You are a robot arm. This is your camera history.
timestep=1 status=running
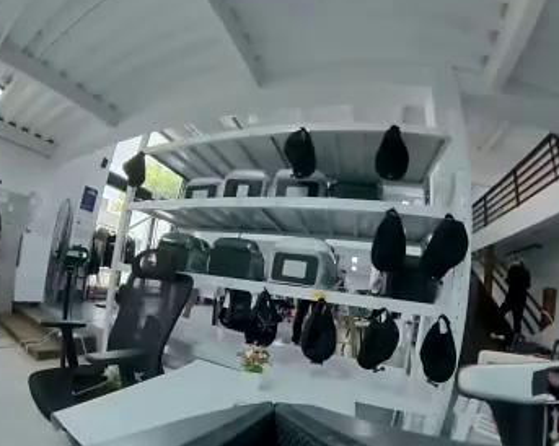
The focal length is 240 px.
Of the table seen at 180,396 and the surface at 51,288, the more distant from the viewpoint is the surface at 51,288.
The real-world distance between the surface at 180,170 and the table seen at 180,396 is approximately 1.8 m.
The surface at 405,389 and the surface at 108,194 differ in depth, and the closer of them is the surface at 405,389.
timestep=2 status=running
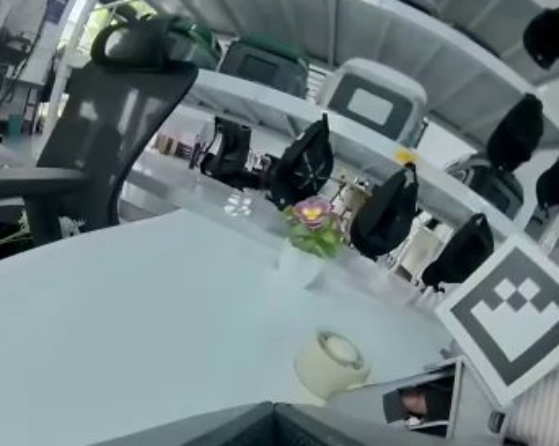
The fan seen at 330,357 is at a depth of 0.2 m.
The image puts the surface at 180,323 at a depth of 0.2 m.
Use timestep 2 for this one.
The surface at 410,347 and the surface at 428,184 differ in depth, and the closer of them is the surface at 410,347.
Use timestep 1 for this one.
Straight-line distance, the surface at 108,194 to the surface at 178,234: 4.1 m.
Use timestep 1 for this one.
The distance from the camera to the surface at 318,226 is 1.6 m.
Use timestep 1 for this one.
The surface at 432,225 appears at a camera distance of 1.1 m.
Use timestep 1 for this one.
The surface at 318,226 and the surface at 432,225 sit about 0.7 m from each other.
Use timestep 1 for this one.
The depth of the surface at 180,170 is 2.0 m.
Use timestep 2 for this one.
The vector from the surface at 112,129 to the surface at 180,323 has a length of 0.6 m.
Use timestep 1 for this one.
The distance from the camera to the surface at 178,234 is 1.5 m.
